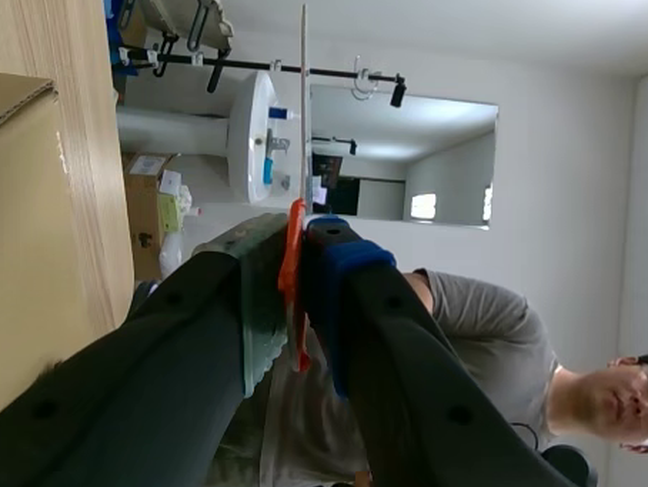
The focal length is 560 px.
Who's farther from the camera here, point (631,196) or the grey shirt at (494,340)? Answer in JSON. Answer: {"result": "point (631,196)"}
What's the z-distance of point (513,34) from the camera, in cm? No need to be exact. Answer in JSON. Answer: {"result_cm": 213}
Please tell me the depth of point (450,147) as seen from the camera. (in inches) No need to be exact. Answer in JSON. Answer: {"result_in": 107}
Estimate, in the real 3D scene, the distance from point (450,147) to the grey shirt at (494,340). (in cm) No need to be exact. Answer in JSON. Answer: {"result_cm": 190}
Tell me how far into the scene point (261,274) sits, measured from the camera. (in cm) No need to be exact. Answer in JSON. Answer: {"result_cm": 11}
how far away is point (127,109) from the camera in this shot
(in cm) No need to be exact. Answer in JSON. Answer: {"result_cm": 227}
